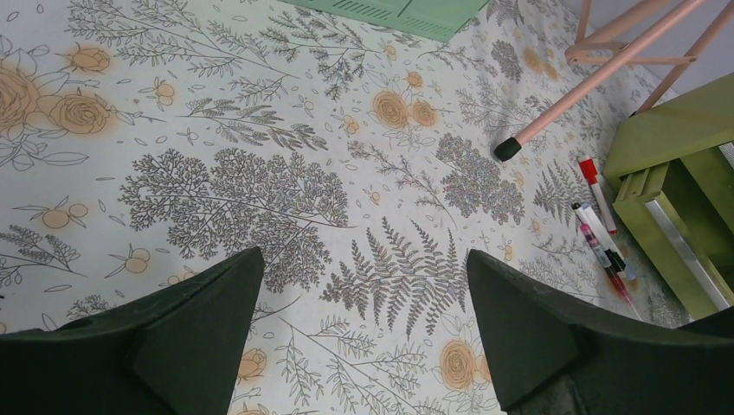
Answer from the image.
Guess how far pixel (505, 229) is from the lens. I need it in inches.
About 15.5 inches.

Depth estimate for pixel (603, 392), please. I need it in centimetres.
About 6.4 centimetres.

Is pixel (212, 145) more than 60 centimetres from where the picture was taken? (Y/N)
N.

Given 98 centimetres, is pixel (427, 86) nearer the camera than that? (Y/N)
Y.

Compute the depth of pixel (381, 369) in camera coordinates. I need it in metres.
About 0.280 metres.

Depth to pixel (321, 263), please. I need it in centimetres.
About 27.9 centimetres.

